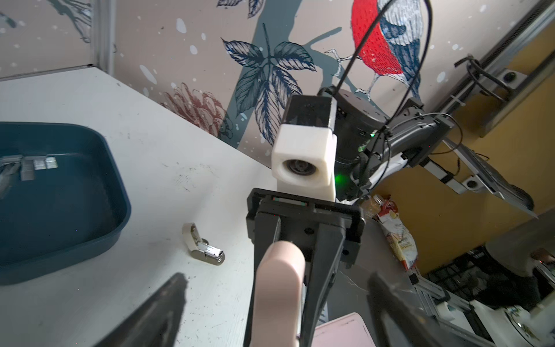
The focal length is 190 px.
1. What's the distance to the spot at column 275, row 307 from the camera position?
About 88 mm
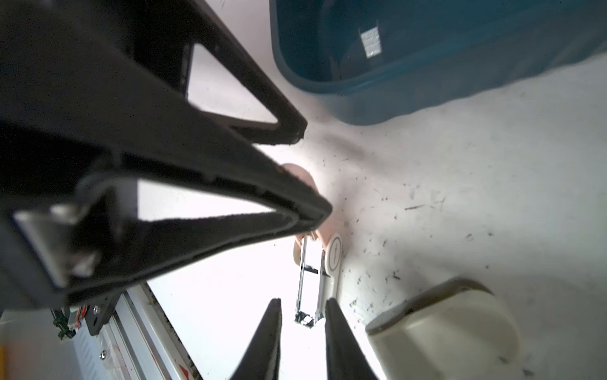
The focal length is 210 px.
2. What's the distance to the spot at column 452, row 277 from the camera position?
About 120 mm
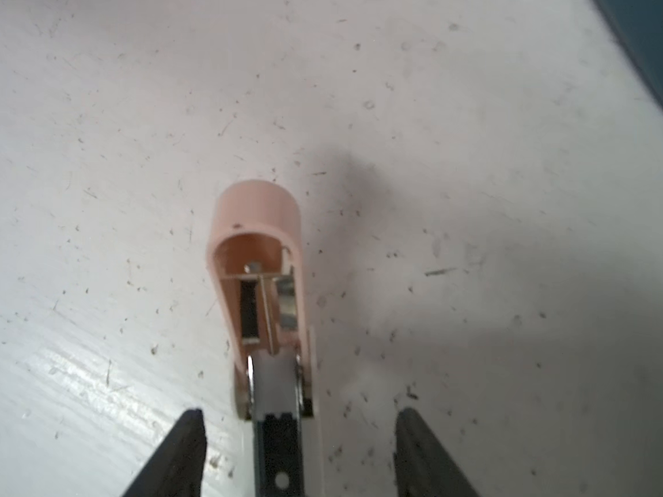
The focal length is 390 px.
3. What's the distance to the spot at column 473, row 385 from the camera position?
About 148 mm
